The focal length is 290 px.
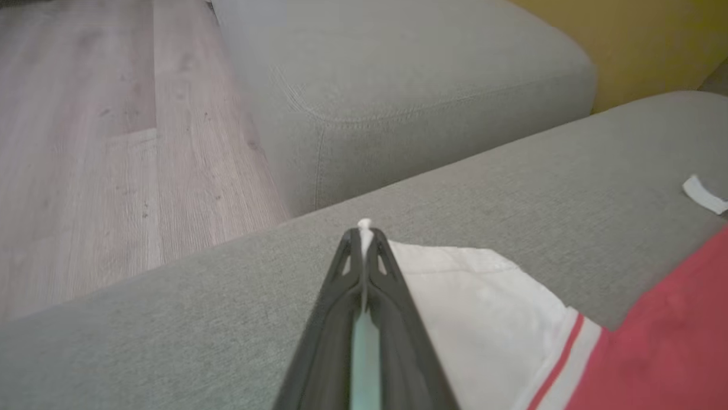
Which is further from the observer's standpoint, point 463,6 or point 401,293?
point 463,6

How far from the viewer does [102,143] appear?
76.9cm

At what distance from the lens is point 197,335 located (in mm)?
156

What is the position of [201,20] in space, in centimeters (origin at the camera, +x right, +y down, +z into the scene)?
(-73.3, -83.3, 128.9)

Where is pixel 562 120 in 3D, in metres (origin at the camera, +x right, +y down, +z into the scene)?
(0.334, -0.143, 0.485)

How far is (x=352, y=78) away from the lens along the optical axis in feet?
1.21

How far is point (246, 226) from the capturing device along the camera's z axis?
2.061ft

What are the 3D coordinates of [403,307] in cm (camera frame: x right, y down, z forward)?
(1.0, 2.6, 7.2)

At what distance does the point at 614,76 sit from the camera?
52.4cm

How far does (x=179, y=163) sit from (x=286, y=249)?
695 millimetres

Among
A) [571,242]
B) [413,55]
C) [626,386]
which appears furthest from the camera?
[413,55]

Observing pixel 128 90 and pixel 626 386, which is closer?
pixel 626 386

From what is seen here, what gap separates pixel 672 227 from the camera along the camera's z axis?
0.21 m

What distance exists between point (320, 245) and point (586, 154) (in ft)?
0.87

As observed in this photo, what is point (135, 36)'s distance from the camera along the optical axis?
1.17 meters

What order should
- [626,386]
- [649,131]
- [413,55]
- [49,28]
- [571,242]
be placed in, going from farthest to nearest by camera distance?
[49,28]
[413,55]
[649,131]
[571,242]
[626,386]

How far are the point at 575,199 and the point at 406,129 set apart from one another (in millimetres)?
201

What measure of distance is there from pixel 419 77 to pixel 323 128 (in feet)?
0.48

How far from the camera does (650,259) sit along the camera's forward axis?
187 mm

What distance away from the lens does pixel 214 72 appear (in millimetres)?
1017

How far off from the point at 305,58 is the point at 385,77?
0.12m

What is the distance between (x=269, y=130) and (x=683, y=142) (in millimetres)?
502

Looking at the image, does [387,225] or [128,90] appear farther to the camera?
[128,90]
